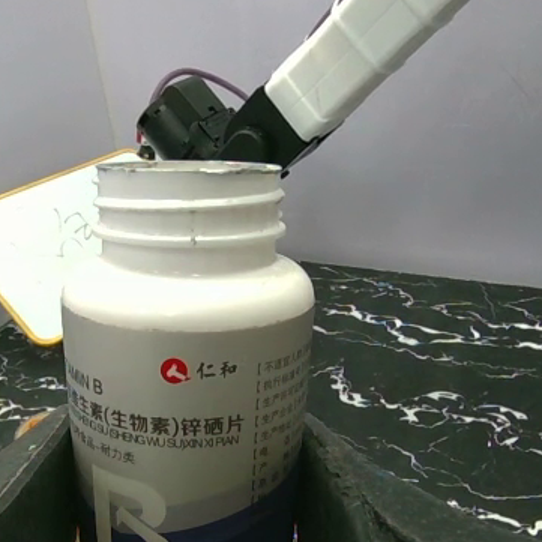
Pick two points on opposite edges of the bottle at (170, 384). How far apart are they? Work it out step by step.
Physical size ~ 4.6 cm
Edges: (68, 384), (307, 384)
Size in pixels = 307 - 68 = 239 px
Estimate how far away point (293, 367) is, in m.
0.109
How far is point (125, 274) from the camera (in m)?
0.103
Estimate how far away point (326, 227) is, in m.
0.771
